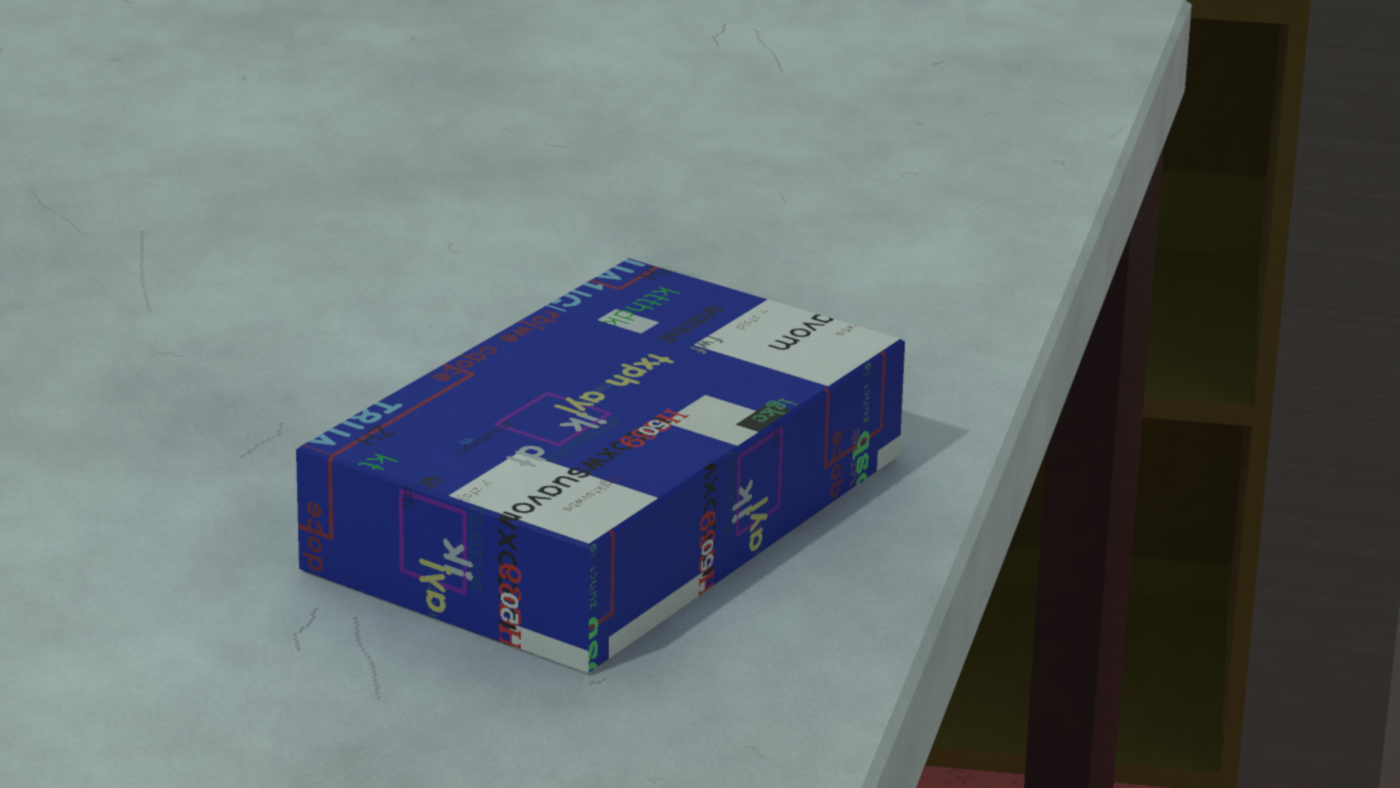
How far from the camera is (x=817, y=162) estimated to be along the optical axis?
3.288ft

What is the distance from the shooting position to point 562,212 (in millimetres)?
970

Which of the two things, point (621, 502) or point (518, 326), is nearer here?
point (621, 502)

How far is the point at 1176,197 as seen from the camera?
2496 millimetres

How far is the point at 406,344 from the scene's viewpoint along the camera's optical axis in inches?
35.47

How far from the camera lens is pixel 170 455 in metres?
0.85

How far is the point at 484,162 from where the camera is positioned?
1.00 metres

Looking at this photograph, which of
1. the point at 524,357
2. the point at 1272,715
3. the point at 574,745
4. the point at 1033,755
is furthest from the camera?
the point at 1033,755

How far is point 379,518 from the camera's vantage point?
2.576 feet

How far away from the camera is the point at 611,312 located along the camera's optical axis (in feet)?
2.79

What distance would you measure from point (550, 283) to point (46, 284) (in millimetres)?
117

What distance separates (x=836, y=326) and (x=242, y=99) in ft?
0.80

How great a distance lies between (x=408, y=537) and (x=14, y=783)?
0.10 metres

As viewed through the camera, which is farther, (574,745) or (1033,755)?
(1033,755)

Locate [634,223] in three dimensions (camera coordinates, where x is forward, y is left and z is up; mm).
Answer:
(965, 16, 41)

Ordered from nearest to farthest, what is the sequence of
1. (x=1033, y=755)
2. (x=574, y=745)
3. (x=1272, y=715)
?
(x=574, y=745) → (x=1272, y=715) → (x=1033, y=755)

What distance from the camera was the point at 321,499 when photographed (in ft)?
2.60

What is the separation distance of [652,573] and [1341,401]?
984 millimetres

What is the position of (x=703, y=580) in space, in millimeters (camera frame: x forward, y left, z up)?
(797, -1, -37)

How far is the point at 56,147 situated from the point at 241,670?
0.27 m

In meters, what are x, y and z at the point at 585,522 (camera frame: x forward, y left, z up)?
(0.765, 0.022, -0.025)

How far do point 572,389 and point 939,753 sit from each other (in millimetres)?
1650

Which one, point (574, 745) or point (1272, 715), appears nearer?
point (574, 745)
